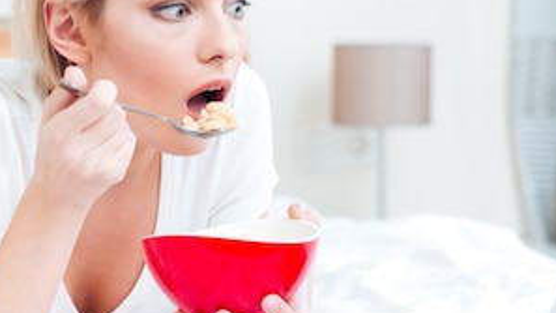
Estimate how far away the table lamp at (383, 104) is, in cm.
309.4
